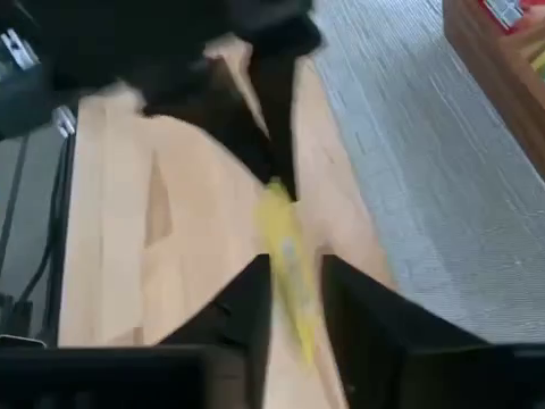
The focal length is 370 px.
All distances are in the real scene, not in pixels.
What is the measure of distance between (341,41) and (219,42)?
25.5 centimetres

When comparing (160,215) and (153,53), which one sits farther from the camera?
(160,215)

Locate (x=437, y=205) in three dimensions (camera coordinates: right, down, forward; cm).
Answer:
(10.5, 0.0, 23.4)

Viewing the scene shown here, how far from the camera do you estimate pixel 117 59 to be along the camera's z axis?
127 millimetres

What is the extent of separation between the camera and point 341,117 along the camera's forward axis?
30.4 cm

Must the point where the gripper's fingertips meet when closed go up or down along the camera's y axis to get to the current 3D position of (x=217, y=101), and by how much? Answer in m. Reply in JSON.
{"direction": "up", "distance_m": 0.060}

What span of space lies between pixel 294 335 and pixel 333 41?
27.4 cm

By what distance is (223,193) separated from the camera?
12.53 inches

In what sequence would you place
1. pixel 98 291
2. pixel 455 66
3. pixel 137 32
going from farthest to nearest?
pixel 98 291 → pixel 455 66 → pixel 137 32

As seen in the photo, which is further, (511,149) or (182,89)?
(511,149)

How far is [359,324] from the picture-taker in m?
0.07

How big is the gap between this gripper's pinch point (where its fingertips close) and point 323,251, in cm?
14.6

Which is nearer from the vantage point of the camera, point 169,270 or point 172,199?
point 169,270

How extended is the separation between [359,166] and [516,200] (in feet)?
0.33

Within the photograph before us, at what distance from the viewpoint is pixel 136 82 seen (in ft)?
0.44

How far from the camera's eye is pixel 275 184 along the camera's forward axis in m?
0.18

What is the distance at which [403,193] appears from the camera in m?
0.25

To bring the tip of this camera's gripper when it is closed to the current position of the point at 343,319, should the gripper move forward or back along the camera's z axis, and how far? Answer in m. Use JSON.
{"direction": "back", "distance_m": 0.026}

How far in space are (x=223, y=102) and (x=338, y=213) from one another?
139mm

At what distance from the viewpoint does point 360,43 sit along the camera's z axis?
33.7 centimetres

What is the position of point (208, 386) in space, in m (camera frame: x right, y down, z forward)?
(-0.006, 0.017, 0.035)

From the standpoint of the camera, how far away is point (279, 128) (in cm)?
15.9

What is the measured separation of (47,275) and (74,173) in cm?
13.6

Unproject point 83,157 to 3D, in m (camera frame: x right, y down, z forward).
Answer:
(-0.235, -0.058, 0.448)

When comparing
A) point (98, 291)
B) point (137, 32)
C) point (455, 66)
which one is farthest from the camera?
point (98, 291)

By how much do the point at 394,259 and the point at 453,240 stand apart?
3.6 cm

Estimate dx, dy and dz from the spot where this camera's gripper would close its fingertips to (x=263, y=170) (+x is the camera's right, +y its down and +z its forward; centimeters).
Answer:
(-1.2, -3.4, 6.2)
